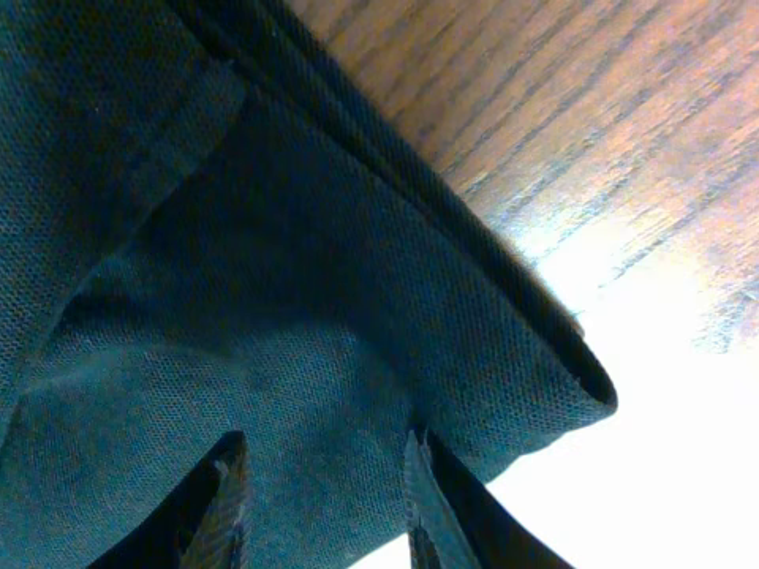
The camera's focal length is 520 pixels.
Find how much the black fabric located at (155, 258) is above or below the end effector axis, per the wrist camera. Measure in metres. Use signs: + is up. +0.033
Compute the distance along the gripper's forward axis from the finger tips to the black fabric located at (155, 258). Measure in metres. 0.024
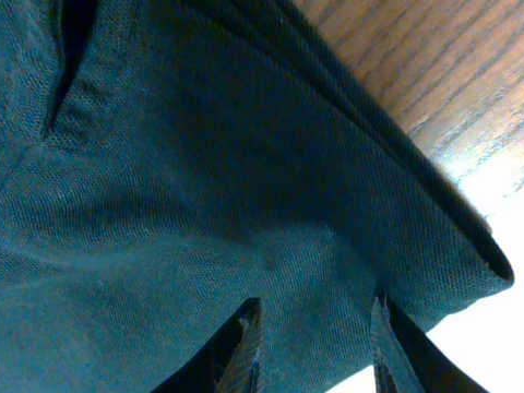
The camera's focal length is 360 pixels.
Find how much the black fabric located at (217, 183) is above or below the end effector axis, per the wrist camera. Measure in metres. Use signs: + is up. +0.030
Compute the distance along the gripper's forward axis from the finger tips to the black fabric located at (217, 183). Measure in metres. 0.025
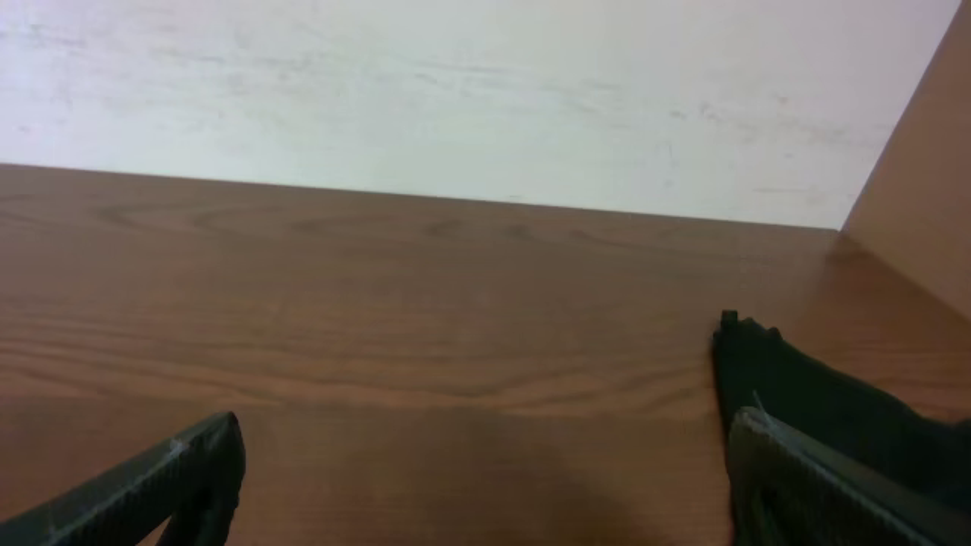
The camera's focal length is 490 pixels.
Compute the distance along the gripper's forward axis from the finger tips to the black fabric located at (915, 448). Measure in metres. 0.183
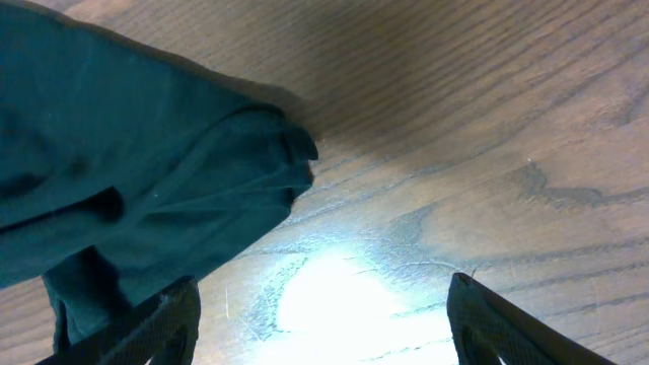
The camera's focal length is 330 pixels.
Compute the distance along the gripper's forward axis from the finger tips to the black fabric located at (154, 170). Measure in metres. 0.113
